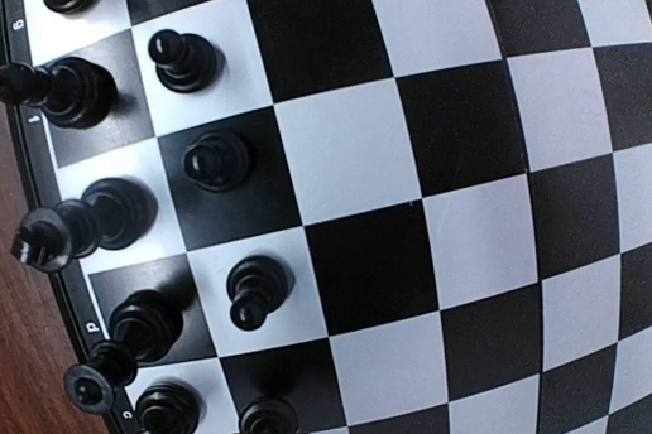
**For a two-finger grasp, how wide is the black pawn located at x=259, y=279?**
About 0.6 in.

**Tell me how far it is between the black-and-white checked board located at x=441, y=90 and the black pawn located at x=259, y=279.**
I get 2.6 in.

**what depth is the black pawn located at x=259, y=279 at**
Maybe 4.1 in.

